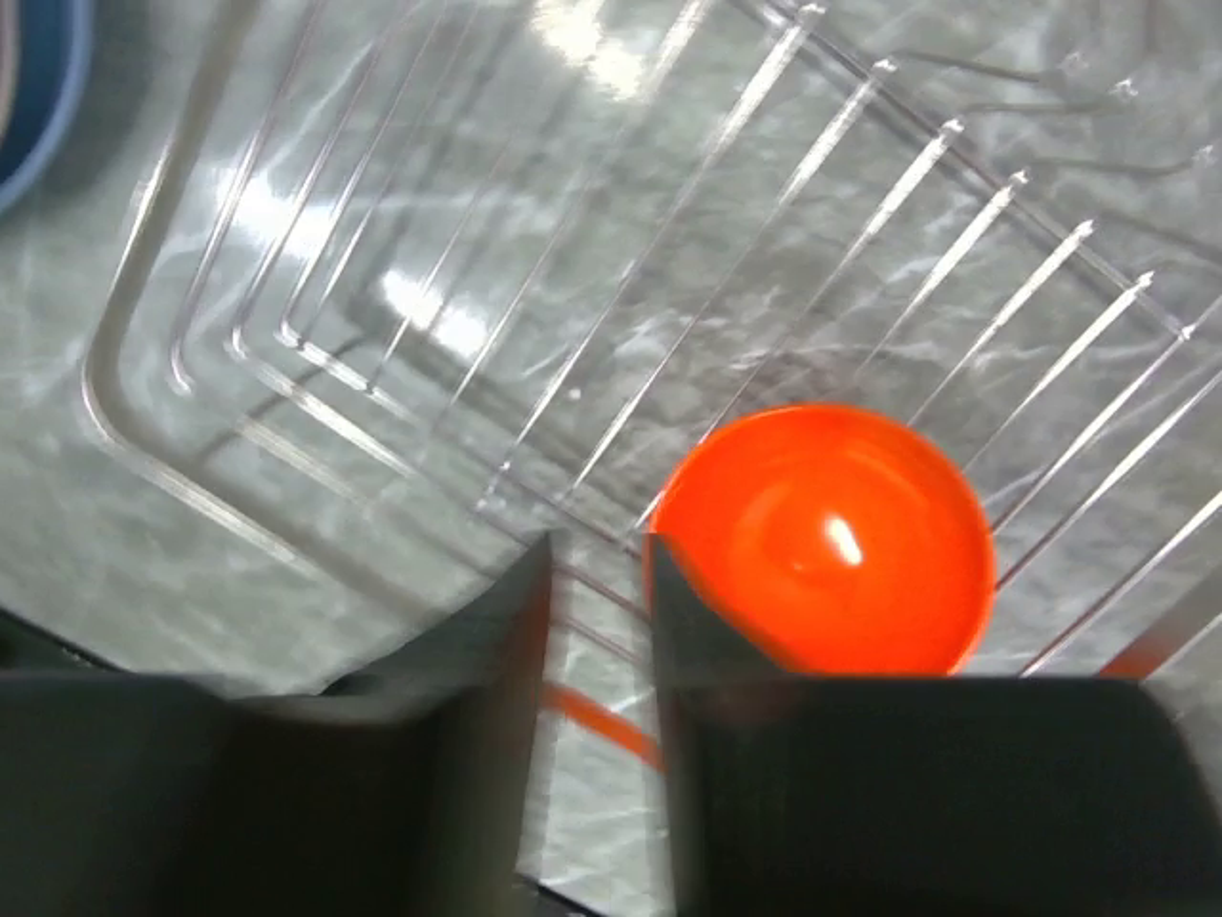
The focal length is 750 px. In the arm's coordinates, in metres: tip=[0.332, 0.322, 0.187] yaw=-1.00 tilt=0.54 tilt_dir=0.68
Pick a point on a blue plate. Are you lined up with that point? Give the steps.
Blue plate: pixel (48, 115)
Spot straight below the gripper: (645, 359)
Gap right in the picture: about -0.209 m
Gap up in the picture: about 0.095 m
Picture right, in the arm's axes = (cos(yaw), sin(yaw)) = (cos(-1.00), sin(-1.00)) = (0.540, -0.841)
Picture up, in the arm's axes = (-sin(yaw), cos(yaw)) = (0.841, 0.540)
Move = gap right * picture right + gap up * picture up = -0.209 * (0.540, -0.841) + 0.095 * (0.841, 0.540) = (-0.033, 0.227) m
New position = tip + move = (0.332, 0.322) + (-0.033, 0.227) = (0.299, 0.549) m
Distance to move = sqrt((-0.033)^2 + 0.227^2) = 0.229 m
Lined up (within 0.02 m)? 0.229 >= 0.02, so no
